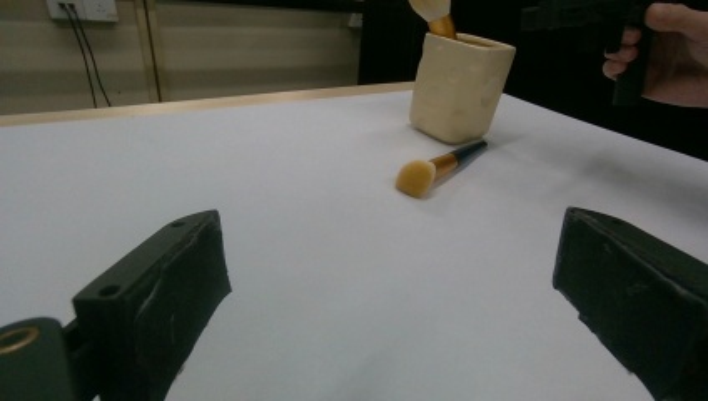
If only the right half of the picture were blacked out, would the cup be mostly blacked out too?
Yes.

Splitting the image down the middle and listing items per half, on which half's list, right or left, does the cup not appear?
Left.

